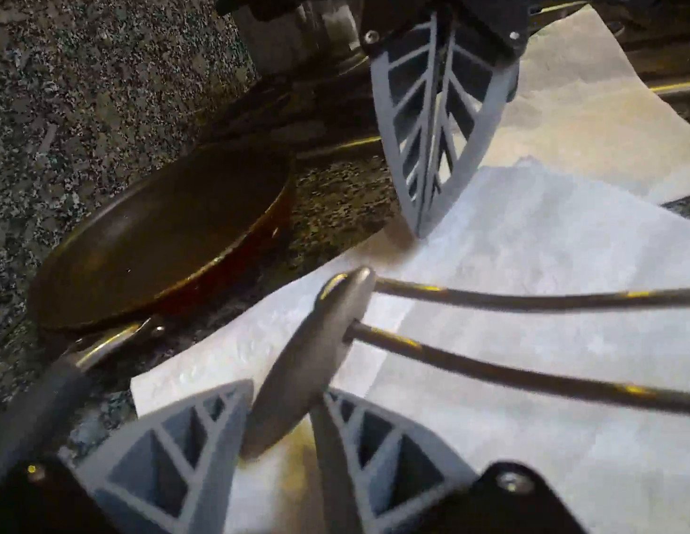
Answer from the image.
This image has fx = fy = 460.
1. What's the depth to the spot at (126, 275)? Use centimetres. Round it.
It's about 30 cm away.
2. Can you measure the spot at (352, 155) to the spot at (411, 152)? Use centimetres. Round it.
Roughly 21 cm.
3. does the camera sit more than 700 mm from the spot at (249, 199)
No
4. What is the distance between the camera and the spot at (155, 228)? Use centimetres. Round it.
I'd say 34 cm.
